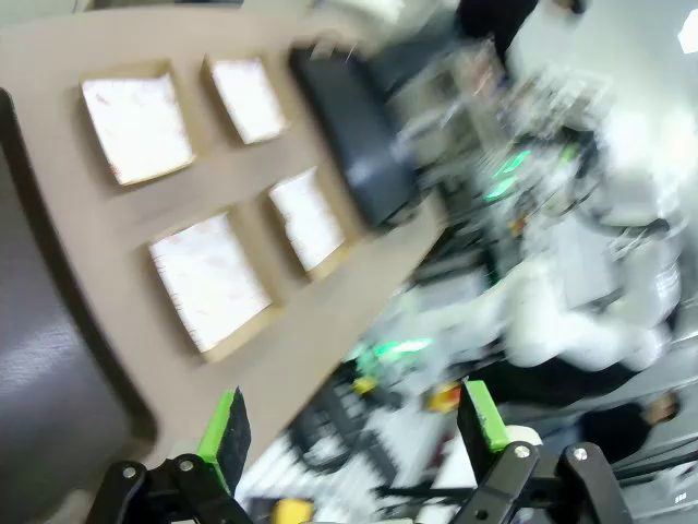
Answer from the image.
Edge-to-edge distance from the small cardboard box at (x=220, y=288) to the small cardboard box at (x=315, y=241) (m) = 0.054
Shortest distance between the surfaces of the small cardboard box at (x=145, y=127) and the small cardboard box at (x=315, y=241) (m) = 0.109
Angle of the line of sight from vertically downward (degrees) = 54
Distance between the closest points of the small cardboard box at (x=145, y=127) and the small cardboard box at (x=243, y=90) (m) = 0.044
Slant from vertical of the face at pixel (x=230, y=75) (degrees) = 87
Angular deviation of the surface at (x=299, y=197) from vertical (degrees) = 87
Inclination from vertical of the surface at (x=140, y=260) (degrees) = 90
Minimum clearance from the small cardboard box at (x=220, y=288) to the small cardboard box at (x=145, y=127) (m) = 0.061
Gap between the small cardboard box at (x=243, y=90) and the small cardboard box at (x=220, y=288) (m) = 0.102
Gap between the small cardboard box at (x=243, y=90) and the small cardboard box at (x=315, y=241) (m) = 0.064
